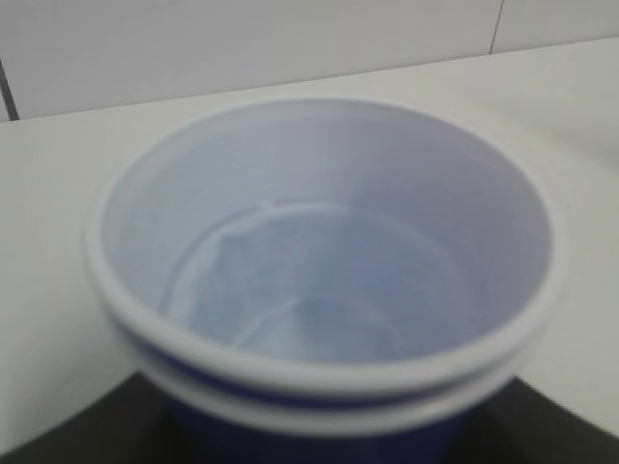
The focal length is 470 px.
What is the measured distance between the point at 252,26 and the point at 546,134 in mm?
200

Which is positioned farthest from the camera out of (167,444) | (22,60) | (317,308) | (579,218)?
(22,60)

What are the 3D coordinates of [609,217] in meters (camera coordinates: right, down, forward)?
(0.130, 0.001, 0.208)

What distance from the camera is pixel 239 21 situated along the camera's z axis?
1.052 feet

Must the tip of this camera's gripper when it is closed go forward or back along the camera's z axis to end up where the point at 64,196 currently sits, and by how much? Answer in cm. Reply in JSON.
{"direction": "forward", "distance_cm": 8.1}

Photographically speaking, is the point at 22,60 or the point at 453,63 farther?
the point at 453,63

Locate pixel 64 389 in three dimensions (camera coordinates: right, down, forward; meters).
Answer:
(-0.066, 0.047, 0.129)

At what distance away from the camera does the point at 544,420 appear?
71 millimetres

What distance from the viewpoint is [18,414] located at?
0.404 feet

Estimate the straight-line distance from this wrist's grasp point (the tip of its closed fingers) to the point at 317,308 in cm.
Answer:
1.4

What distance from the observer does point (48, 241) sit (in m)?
0.178

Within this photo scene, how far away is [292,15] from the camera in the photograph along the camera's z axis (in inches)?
13.24

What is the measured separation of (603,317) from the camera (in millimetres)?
160

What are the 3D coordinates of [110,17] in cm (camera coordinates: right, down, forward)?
(-11.7, -11.7, 28.2)

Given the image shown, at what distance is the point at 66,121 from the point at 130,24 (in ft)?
0.244

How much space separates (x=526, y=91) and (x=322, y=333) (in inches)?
10.79

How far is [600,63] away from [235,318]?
402 mm

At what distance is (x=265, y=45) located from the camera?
338 millimetres

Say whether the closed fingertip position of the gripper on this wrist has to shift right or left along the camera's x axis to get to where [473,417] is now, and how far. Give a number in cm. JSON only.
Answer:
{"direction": "right", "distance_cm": 2.3}

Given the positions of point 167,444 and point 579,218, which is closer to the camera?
point 167,444

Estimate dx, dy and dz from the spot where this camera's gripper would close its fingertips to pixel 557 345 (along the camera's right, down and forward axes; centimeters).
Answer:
(7.5, 0.8, 2.9)

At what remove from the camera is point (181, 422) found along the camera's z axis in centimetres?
7.7

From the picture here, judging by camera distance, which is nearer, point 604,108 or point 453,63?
point 604,108

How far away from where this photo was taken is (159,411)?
0.242 feet

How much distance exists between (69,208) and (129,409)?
0.470ft

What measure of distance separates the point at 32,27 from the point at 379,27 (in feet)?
0.788

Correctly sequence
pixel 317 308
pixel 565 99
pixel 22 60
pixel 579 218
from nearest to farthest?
pixel 317 308 → pixel 579 218 → pixel 22 60 → pixel 565 99
